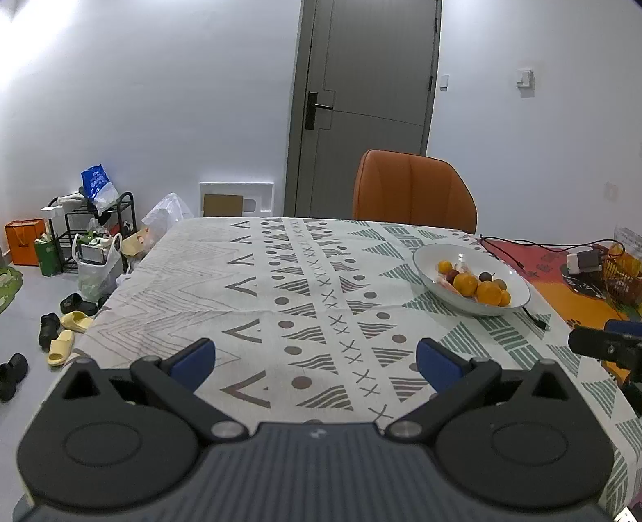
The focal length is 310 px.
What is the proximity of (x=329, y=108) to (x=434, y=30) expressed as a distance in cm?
94.4

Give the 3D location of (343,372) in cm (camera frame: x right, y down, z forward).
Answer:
(2.2, 10.9, 28.3)

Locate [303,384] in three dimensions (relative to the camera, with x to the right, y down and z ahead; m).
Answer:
(-0.016, 0.114, 0.264)

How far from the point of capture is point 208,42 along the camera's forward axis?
135.1 centimetres

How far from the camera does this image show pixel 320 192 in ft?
6.152

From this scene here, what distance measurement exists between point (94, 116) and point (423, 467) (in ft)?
7.228

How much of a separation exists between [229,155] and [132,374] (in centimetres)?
181.3

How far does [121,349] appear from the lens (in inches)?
10.22

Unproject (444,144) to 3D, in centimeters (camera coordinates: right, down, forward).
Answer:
(74.0, -69.9, 162.7)

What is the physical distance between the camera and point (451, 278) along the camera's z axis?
0.459 m

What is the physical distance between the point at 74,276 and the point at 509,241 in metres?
2.372

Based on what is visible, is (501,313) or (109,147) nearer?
(501,313)

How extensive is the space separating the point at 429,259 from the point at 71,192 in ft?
7.277

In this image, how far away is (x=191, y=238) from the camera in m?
0.533

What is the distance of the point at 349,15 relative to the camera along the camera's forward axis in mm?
1395

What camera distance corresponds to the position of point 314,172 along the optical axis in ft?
5.963

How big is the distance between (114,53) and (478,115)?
2153 mm

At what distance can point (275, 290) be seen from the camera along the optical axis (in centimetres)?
39.9

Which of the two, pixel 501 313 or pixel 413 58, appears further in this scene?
pixel 413 58

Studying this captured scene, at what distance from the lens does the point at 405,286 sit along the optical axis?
1.472 feet

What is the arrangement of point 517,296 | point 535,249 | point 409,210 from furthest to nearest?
point 409,210
point 535,249
point 517,296

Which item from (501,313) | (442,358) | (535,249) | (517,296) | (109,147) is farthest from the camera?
(109,147)

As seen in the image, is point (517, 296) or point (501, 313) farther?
point (517, 296)
